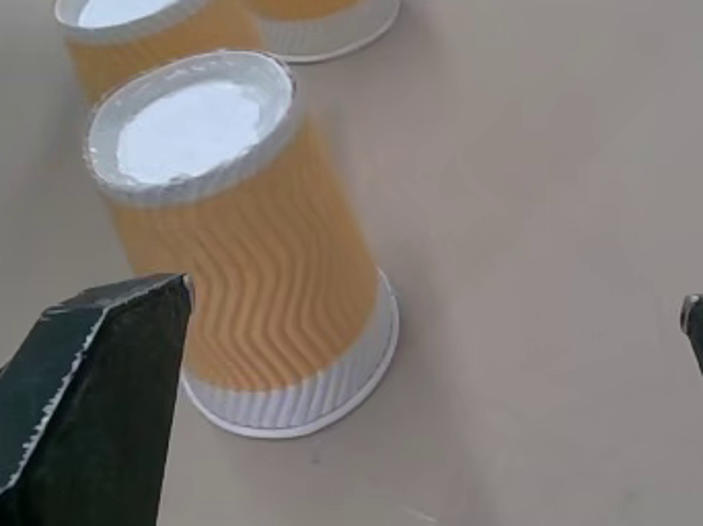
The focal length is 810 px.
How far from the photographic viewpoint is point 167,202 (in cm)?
17.8

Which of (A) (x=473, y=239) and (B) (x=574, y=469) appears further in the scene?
(A) (x=473, y=239)

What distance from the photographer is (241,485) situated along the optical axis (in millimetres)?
228

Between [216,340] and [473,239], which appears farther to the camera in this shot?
[473,239]

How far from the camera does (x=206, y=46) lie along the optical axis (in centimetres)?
24.8

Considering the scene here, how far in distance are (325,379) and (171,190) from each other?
0.07 meters

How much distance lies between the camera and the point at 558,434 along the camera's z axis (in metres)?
0.22

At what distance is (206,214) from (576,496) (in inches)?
4.57

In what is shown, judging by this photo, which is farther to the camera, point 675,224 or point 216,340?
point 675,224

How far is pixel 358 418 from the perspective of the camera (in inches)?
9.29

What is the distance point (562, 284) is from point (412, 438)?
0.07 meters

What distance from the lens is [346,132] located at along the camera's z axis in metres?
0.33

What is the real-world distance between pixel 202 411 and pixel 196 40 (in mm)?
112

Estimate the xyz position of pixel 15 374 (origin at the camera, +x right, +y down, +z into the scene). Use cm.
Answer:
(-2.8, 0.9, 6.8)

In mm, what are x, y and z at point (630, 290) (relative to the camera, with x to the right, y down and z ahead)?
(84, 8, 243)

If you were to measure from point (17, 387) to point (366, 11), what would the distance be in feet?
1.01

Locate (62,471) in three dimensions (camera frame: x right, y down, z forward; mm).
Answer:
(-22, 16, 63)

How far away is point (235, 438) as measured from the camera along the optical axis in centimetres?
23.9

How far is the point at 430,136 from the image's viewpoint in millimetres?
313

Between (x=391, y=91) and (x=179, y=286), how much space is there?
25.3 centimetres

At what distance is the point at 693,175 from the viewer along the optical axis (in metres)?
0.27
